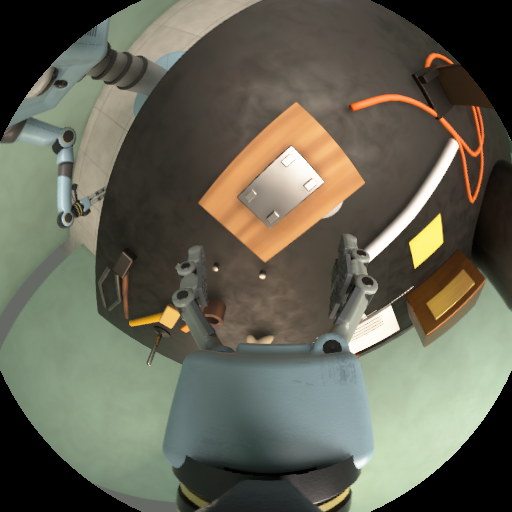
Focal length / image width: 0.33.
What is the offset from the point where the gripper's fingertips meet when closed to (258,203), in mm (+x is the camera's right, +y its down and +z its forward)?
(-8, -95, 156)

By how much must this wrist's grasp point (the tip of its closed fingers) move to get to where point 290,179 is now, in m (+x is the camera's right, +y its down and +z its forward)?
(0.047, -0.131, 0.124)

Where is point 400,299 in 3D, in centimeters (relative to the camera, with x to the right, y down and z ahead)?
(58.4, 17.6, 49.1)

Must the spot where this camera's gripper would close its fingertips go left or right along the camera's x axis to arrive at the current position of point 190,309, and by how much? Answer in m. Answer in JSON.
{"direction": "left", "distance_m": 0.050}

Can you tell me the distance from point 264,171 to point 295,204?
0.268ft

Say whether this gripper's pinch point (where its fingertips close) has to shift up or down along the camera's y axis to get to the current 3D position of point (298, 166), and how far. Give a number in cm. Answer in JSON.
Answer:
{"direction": "up", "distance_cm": 15.1}

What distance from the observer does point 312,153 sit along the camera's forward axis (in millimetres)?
249

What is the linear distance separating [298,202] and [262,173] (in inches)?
3.26

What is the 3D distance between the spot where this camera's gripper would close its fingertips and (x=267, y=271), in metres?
0.295

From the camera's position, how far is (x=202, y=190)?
1.060ft

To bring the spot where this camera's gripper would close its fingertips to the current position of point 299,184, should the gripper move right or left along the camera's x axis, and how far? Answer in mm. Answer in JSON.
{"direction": "right", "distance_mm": 63}

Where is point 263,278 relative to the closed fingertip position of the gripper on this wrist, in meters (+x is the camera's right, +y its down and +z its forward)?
(0.006, 0.059, 0.282)

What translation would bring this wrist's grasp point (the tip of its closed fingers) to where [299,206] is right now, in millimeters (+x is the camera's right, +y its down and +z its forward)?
(70, -93, 162)

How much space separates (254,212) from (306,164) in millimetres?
131

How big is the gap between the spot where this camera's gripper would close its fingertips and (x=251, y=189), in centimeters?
17.6

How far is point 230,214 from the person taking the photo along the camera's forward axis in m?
0.334

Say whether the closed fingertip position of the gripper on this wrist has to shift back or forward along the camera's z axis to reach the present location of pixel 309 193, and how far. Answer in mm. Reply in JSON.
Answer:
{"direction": "forward", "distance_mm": 132}

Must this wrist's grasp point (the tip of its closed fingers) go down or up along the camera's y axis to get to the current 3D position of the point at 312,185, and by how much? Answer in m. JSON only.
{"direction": "up", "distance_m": 0.117}

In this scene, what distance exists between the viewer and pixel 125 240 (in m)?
0.407

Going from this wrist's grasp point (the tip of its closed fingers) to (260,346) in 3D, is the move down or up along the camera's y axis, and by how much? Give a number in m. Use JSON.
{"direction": "down", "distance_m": 0.036}
